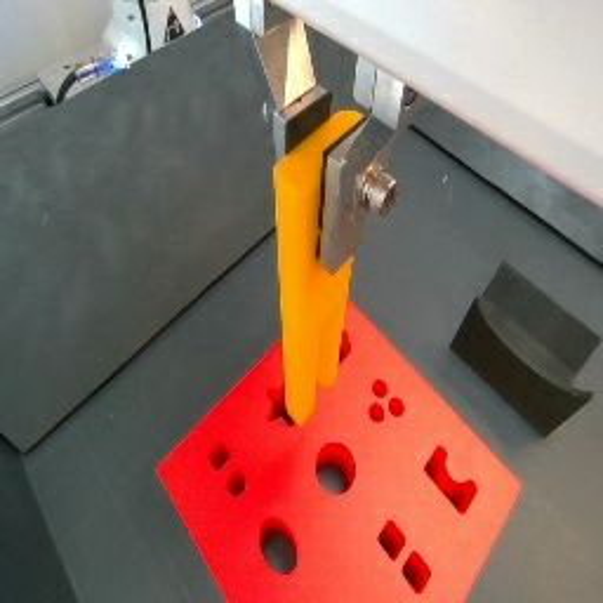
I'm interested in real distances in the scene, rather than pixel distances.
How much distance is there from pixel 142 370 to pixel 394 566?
0.303 meters

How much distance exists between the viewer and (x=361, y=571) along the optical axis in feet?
0.959

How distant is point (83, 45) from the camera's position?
0.706 meters

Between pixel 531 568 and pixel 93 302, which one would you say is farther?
pixel 93 302

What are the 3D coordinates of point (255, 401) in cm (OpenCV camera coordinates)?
(-3.7, 7.0, 35.6)

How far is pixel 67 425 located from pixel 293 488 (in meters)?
0.256

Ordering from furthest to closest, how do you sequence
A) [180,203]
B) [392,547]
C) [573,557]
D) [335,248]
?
[180,203] > [573,557] > [392,547] > [335,248]

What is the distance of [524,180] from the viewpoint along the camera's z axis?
0.542m

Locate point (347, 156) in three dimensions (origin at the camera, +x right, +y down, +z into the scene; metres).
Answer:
(0.016, -0.034, 0.112)

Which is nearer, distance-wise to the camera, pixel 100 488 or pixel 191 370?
pixel 100 488

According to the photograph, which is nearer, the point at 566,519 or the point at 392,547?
the point at 392,547

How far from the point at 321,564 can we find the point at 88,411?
278mm

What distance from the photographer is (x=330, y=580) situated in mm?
289

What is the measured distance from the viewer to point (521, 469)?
37.8 cm

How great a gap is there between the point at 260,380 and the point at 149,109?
0.860 feet

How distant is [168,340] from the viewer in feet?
1.449

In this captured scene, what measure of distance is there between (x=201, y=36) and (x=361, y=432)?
390mm

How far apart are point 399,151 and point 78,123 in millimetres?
460

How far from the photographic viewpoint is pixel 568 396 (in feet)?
1.141

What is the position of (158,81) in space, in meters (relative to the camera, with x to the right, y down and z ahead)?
(-0.155, -0.191, 0.419)

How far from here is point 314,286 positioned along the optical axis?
157 mm

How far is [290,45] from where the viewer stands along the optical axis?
120mm

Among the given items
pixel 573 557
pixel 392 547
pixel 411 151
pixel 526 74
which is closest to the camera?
pixel 526 74
